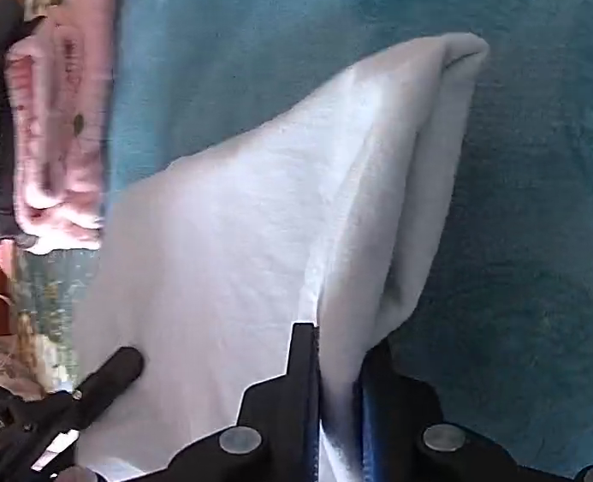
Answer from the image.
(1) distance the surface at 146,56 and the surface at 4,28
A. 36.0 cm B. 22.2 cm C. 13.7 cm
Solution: C
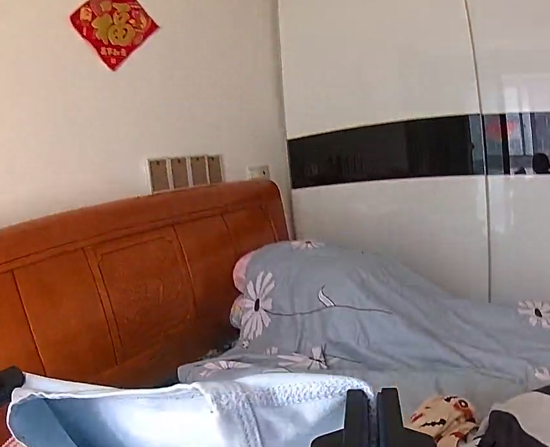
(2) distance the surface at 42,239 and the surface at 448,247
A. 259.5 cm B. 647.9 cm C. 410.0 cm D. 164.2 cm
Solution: D
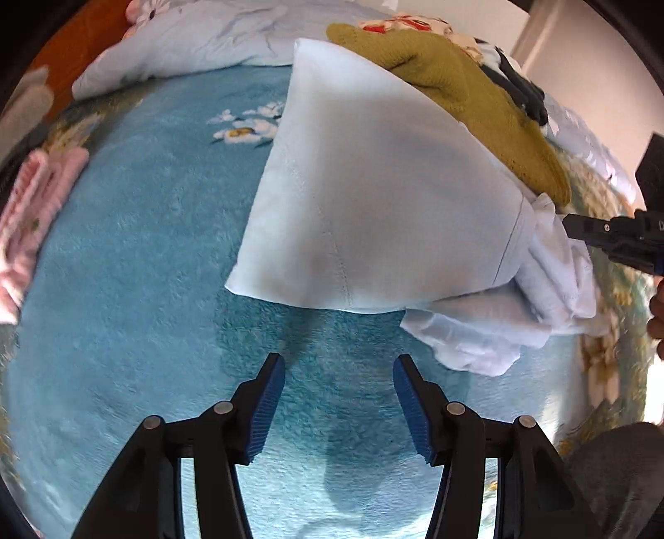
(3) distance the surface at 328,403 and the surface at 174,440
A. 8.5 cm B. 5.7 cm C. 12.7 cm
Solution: A
